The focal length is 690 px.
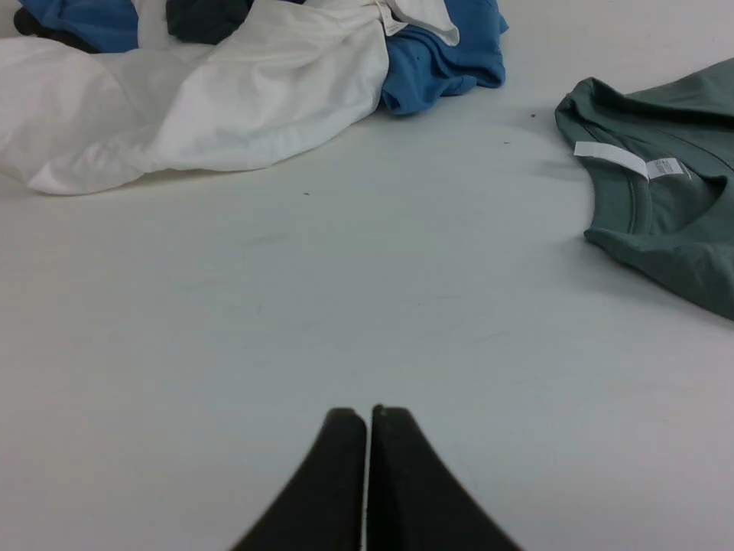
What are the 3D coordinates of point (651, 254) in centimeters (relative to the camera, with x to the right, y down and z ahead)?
(14.4, -1.1, 35.5)

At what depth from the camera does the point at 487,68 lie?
0.536 meters

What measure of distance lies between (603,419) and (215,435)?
16.5cm

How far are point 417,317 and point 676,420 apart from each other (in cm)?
12.3

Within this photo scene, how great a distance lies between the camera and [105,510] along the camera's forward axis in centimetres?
25.9

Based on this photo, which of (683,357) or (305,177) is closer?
(683,357)

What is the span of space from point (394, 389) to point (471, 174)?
0.189 meters

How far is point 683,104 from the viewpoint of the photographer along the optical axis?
1.549 ft

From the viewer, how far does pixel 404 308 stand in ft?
1.144

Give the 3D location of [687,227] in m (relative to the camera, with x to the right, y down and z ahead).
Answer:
(0.178, -0.026, 0.388)

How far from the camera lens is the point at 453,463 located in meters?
0.279

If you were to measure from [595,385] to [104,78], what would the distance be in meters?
0.386

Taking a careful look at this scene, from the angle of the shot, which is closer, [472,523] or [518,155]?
[472,523]

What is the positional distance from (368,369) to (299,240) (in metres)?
0.104

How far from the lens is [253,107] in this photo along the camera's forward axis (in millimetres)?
449

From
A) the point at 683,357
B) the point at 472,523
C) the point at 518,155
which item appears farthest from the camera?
the point at 518,155

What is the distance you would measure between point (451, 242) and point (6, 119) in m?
0.302

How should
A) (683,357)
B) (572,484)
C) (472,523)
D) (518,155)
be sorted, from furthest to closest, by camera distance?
(518,155)
(683,357)
(572,484)
(472,523)

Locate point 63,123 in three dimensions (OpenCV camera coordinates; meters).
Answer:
(-0.206, -0.103, 0.468)

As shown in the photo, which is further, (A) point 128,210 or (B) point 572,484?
(A) point 128,210

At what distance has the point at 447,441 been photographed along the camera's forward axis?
28.6 cm

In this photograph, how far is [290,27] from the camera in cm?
45.9

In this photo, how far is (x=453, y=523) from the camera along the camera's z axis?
7.9cm
